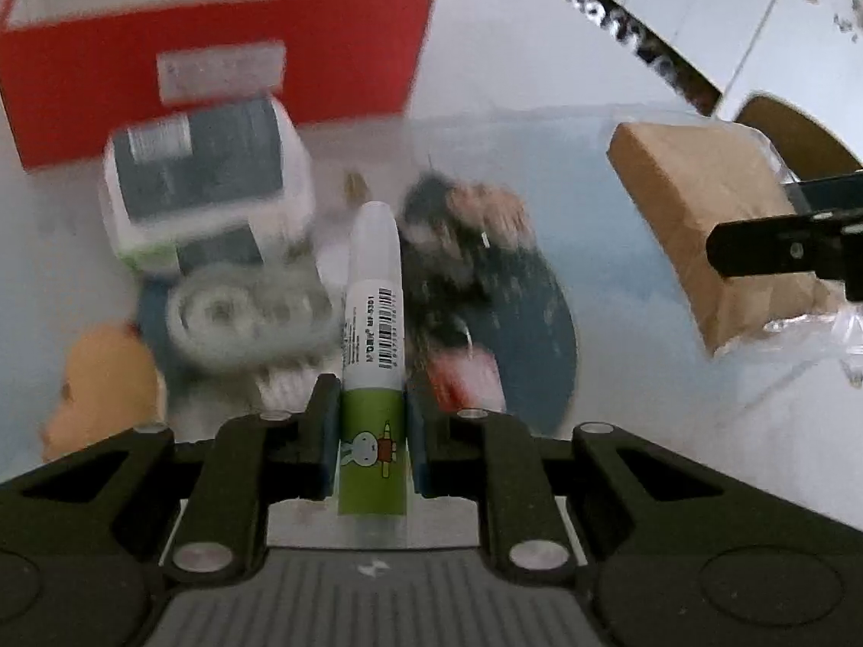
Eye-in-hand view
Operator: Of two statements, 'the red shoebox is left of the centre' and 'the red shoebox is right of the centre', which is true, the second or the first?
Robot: the first
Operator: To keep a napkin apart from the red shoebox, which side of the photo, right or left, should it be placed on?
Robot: right
